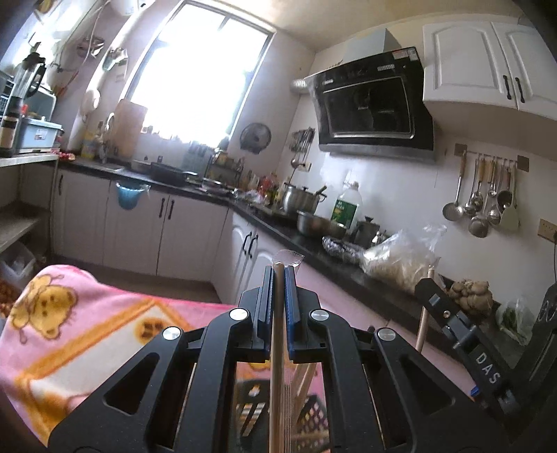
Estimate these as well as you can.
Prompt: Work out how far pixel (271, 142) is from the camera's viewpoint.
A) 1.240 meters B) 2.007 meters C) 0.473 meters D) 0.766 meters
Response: B)

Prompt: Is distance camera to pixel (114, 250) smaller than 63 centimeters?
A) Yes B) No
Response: B)

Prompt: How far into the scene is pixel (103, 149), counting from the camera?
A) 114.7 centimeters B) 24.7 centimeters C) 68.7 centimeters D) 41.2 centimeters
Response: A)

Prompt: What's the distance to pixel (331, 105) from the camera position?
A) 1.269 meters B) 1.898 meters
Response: A)

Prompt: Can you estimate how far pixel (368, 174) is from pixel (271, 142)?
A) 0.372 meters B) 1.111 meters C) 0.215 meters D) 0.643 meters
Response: B)

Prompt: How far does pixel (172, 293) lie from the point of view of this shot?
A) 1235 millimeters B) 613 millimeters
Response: A)

